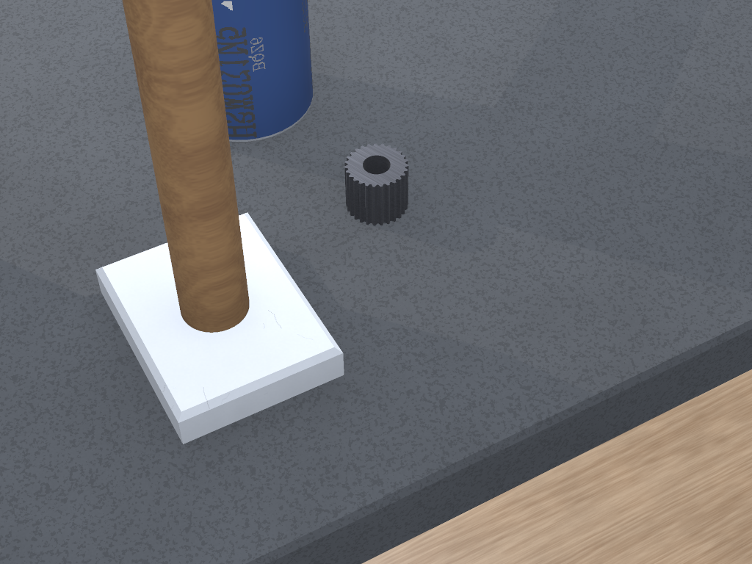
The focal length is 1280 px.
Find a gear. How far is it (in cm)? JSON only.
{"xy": [377, 183], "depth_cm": 44.3}
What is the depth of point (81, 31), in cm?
53.5
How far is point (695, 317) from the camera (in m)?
0.43
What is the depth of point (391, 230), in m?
0.46
